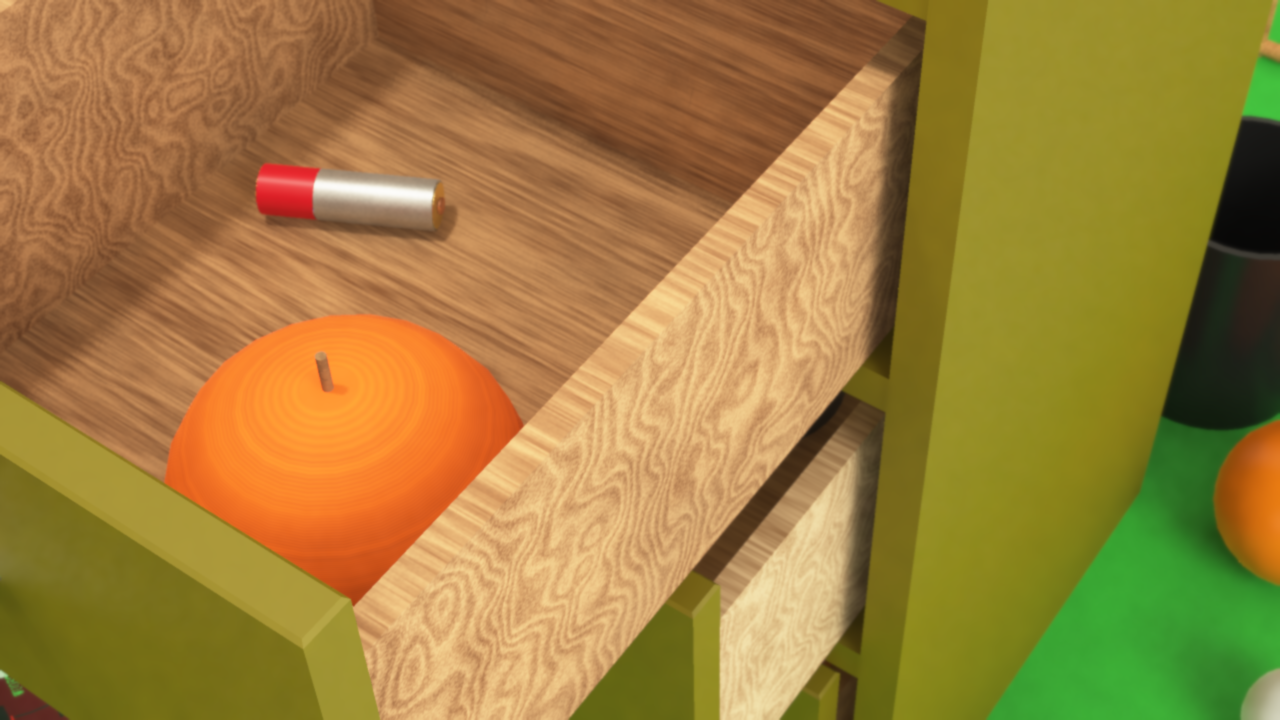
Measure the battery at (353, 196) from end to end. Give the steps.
True size ≈ 5.2 cm
Opposite edges: (256, 187), (444, 206)
Size in the image = sqrt((444 - 256)^2 + (206 - 187)^2) = 189 px
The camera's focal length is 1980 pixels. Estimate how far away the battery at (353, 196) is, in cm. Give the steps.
Depth = focal length * true size / size in the image = 1980 * 5.2 / 189 = 54.5 cm
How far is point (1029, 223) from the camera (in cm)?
50.8
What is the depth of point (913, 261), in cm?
47.6
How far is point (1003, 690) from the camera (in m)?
0.766
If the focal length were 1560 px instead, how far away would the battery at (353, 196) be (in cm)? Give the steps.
Depth = focal length * true size / size in the image = 1560 * 5.2 / 189 = 42.9 cm
